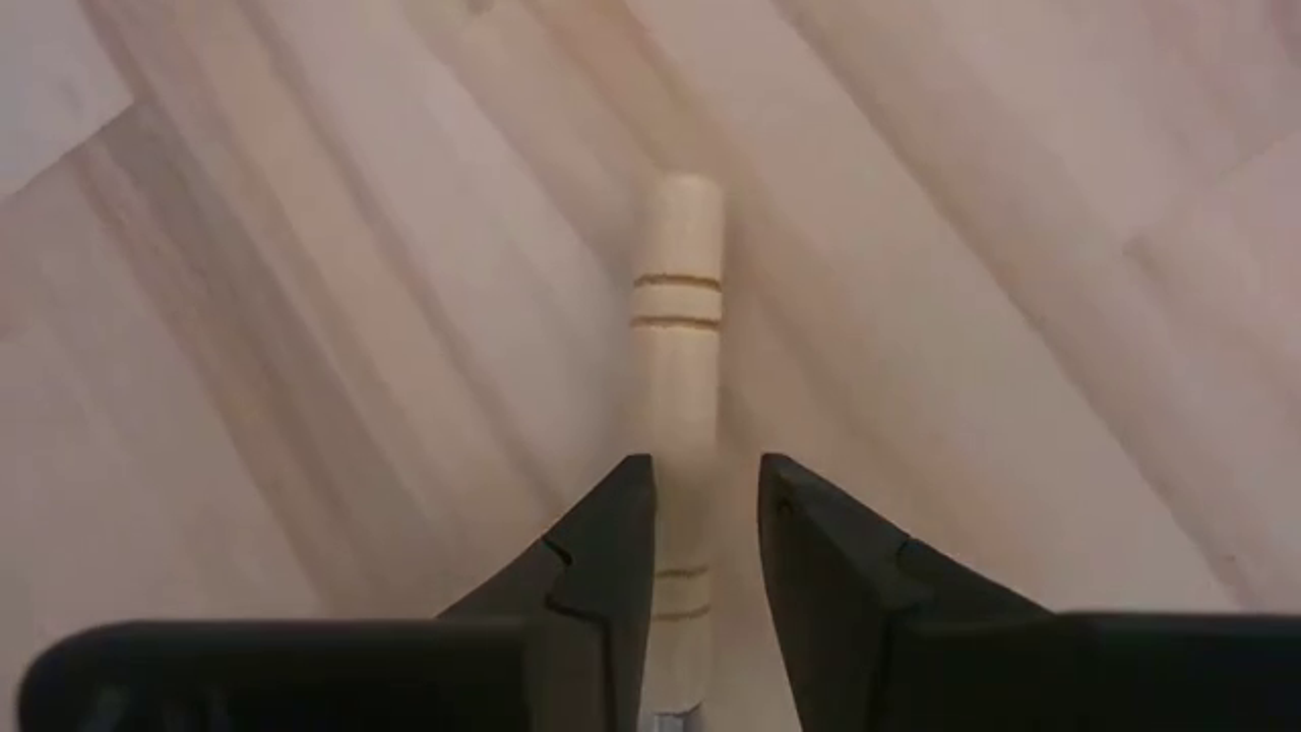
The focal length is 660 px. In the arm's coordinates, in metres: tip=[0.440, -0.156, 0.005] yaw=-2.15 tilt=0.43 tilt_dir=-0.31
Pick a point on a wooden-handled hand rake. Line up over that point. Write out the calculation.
Wooden-handled hand rake: at (677, 324)
Going straight down, the gripper lands at: (708, 480)
Gap right in the image ≈ -0.005 m
Gap up in the image ≈ 0.026 m
Image right, in the arm's axes = (cos(yaw), sin(yaw)) = (cos(-2.15), sin(-2.15)) = (-0.547, -0.837)
Image up, in the arm's axes = (-sin(yaw), cos(yaw)) = (0.837, -0.547)
Move = gap right × image right + gap up × image up = -0.005 × (-0.547, -0.837) + 0.026 × (0.837, -0.547) = (0.024, -0.010) m
New position = tip + move = (0.440, -0.156) + (0.024, -0.010) = (0.464, -0.166) m
Length of the move = √(0.024² + (-0.010)²) = 0.026 m
Lined up before moving (within 0.02 m)? 0.026 ≥ 0.02, so no
